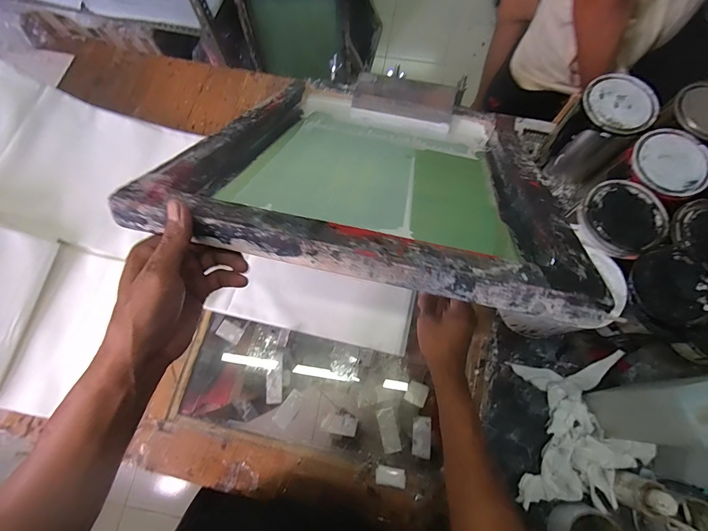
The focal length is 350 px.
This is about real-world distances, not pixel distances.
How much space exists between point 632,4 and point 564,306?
567mm

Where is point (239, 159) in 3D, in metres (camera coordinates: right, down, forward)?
(-0.143, -0.133, 0.439)

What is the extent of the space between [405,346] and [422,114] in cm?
40.1

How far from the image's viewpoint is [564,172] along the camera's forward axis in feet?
2.07

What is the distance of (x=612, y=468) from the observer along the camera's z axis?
486mm

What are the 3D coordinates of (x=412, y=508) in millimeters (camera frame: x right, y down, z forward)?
(84, 350, 503)

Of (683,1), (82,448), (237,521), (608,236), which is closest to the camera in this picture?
(82,448)

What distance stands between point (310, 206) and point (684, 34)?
3.508 feet

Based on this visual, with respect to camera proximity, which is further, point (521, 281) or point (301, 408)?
point (301, 408)

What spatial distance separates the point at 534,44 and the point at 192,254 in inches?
31.90

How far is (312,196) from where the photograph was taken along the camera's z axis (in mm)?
391

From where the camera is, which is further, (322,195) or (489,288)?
(322,195)

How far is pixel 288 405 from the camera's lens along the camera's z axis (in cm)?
55.1

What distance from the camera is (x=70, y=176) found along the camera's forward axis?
59.4cm

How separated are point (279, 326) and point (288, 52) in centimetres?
125.5

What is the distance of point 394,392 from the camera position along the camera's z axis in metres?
0.56

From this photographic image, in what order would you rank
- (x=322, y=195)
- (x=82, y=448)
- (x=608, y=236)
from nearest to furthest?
1. (x=82, y=448)
2. (x=322, y=195)
3. (x=608, y=236)

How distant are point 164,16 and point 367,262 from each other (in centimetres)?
168.2

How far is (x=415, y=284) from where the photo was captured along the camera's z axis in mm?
285

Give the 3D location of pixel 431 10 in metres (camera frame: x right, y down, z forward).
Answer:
(0.385, -1.261, 1.729)

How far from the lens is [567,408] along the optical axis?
1.713 ft

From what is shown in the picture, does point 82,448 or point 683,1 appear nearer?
point 82,448

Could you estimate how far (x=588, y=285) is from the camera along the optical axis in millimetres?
273
